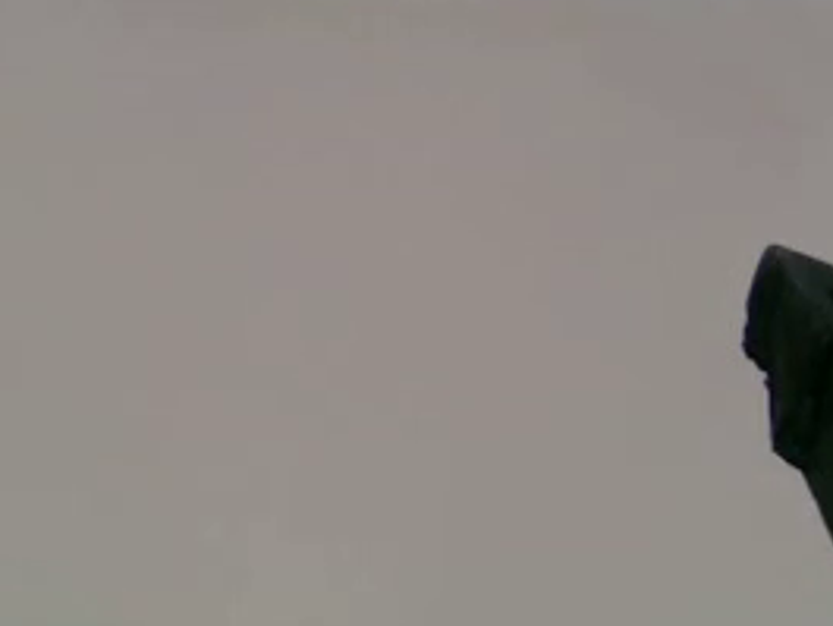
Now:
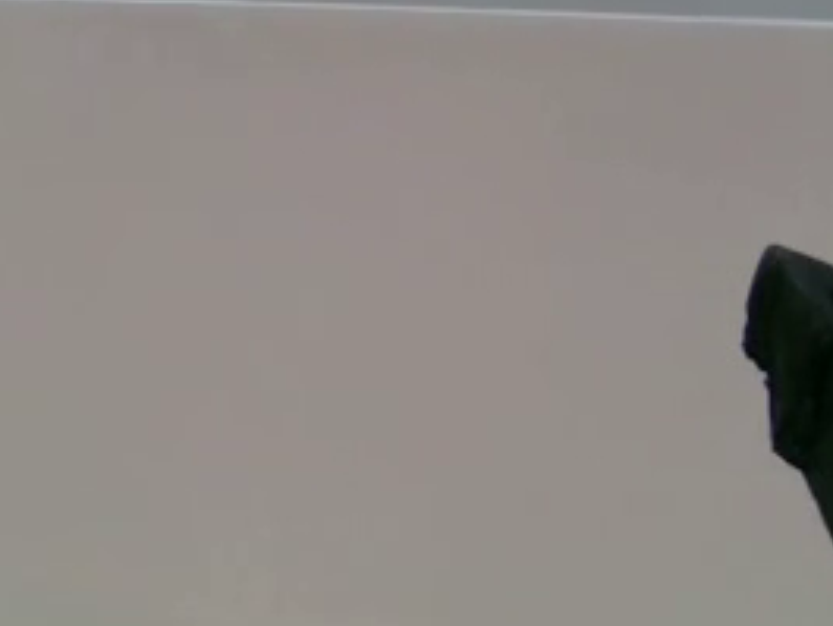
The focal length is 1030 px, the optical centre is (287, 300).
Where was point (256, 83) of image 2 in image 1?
[264, 44]
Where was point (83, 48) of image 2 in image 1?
[87, 8]
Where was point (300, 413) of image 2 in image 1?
[303, 371]
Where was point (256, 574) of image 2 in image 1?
[254, 533]
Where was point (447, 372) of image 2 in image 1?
[458, 332]
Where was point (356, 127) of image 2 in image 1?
[367, 88]
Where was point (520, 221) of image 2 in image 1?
[535, 183]
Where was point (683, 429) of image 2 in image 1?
[705, 393]
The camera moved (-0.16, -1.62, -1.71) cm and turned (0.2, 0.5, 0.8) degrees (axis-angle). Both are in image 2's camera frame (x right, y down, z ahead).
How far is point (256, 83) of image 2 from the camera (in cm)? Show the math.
In image 1: (264, 44)
Lens distortion: small
Without the rotation = (264, 44) rotated by (-0.2, -0.5, -0.8) degrees = (251, 48)
Disparity in y = 48 - 83 = -35 px
Pixels from centre = 48 - 300 = -252 px
Depth = (focal length * move down - pixels from centre * move ahead) / disparity = (1030 * (-1.62) - (-252) * (-1.71)) / (-35) = (-1668.6 - 430.92) / (-35) = -2099.52 / (-35) = 60.0 cm
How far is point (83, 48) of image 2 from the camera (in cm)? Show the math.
In image 1: (87, 8)
Lens distortion: small
Without the rotation = (87, 8) rotated by (-0.2, -0.5, -0.8) degrees = (74, 14)
Disparity in y = 14 - 48 = -34 px
Pixels from centre = 14 - 300 = -286 px
Depth = (focal length * move down - pixels from centre * move ahead) / disparity = (1030 * (-1.62) - (-286) * (-1.71)) / (-34) = (-1668.6 - 489.06) / (-34) = -2157.66 / (-34) = 63.5 cm
